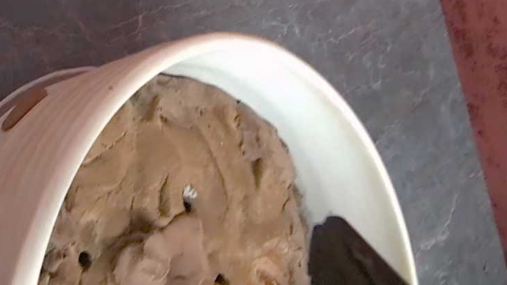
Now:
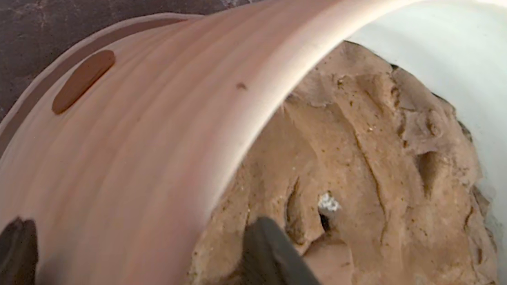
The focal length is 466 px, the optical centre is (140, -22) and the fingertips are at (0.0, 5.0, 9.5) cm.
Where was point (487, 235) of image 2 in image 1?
[298, 217]
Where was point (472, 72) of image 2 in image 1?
[279, 102]
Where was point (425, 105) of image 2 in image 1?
[255, 126]
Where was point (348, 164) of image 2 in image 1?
[203, 166]
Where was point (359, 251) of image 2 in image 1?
[208, 224]
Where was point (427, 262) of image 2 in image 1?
[256, 234]
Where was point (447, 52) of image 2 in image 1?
[263, 89]
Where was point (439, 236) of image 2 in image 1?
[265, 216]
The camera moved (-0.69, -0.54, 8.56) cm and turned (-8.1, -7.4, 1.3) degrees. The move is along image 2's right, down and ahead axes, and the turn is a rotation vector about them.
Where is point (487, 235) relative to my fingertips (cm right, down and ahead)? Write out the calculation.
Same point in image 1: (298, 217)
Lens distortion: small
With the camera's turn undone = (298, 217) rotated by (8.1, 7.4, -1.3) degrees = (361, 145)
Shift in x = 361 - 487 = -126 px
Pixels from centre = 361 - 140 = 221 px
Depth = (focal length * move right - pixels from centre * move ahead) / shift = (466 * (-0.69) - 221 * 8.56) / (-126) = (-321.54 - 1891.76) / (-126) = -2213.3 / (-126) = 17.6 cm
Right of the camera: about 13.2 cm
Down from the camera: about 9.2 cm
Offset = (right, down, depth) - fingertips = (13.2, 9.2, 17.6) - (0.0, 5.0, 9.5) = (13.2, 4.2, 8.1) cm
Is that point where the fingertips would close? no
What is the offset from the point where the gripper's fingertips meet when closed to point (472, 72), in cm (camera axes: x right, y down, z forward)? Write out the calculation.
Same point in image 1: (279, 102)
Lens distortion: small
With the camera's turn undone = (279, 102) rotated by (8.1, 7.4, -1.3) degrees = (345, 34)
Shift in x = 345 - 472 = -127 px
Pixels from centre = 345 - 140 = 205 px
Depth = (focal length * move right - pixels from centre * move ahead) / shift = (466 * (-0.69) - 205 * 8.56) / (-127) = (-321.54 - 1754.8) / (-127) = -2076.34 / (-127) = 16.3 cm
Right of the camera: about 11.6 cm
Down from the camera: about 3.1 cm
Offset = (right, down, depth) - fingertips = (11.6, 3.1, 16.3) - (0.0, 5.0, 9.5) = (11.6, -1.9, 6.8) cm
Is that point where the fingertips would close? no
